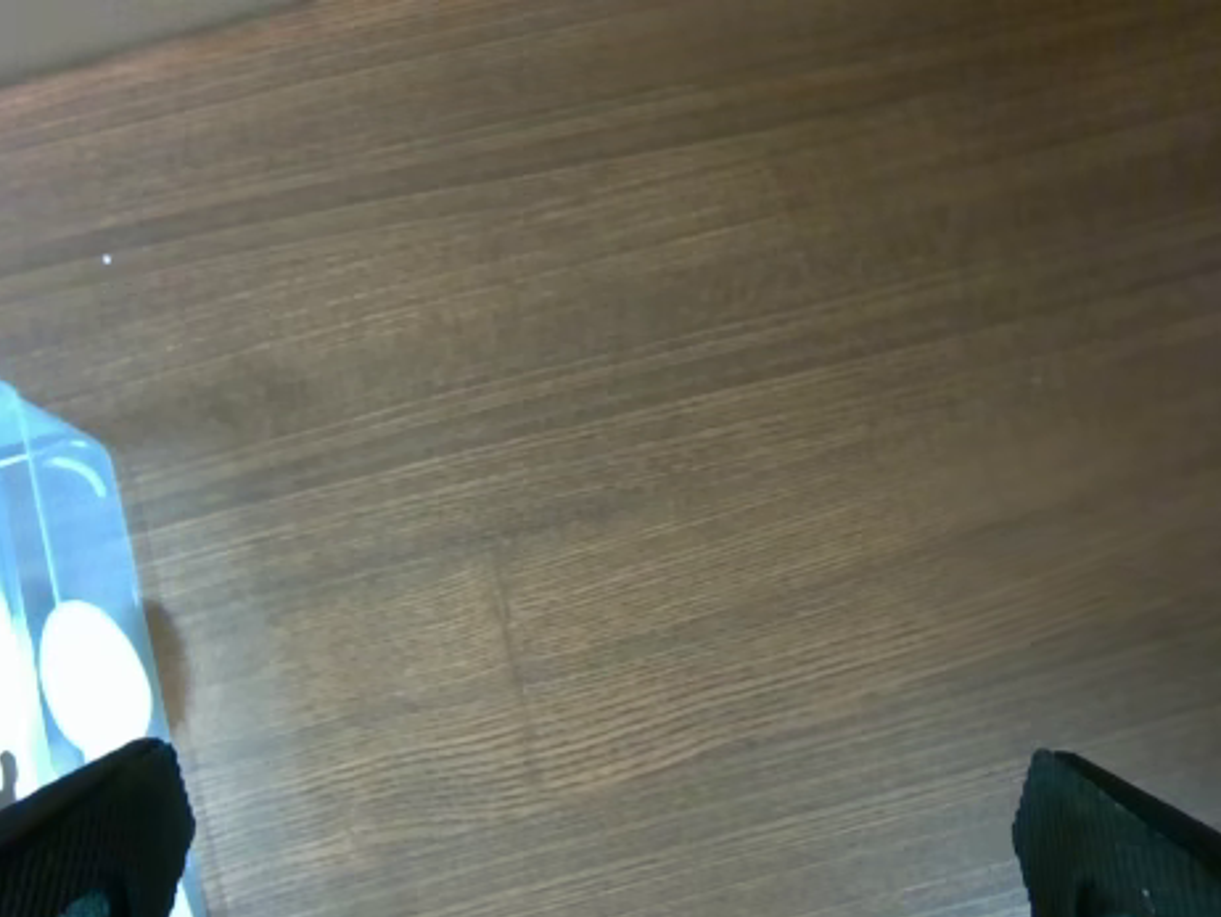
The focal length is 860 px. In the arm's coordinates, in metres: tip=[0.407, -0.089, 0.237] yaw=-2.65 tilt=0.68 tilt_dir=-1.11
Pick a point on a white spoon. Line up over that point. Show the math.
White spoon: pixel (93, 677)
Going straight down, the gripper lands at: (586, 718)
Offset right in the image ≈ -0.187 m
Offset up in the image ≈ 0.013 m
Image right, in the arm's axes = (cos(yaw), sin(yaw)) = (cos(-2.65), sin(-2.65)) = (-0.882, -0.472)
Image up, in the arm's axes = (-sin(yaw), cos(yaw)) = (0.472, -0.882)
Move = offset right · image right + offset up · image up = -0.187 · (-0.882, -0.472) + 0.013 · (0.472, -0.882) = (0.171, 0.077) m
Goal = tip + move = (0.407, -0.089) + (0.171, 0.077) = (0.578, -0.012) m
Distance to move = √(0.171² + 0.077²) = 0.188 m
Lined up to begin with (within 0.02 m)? 0.188 ≥ 0.02, so no
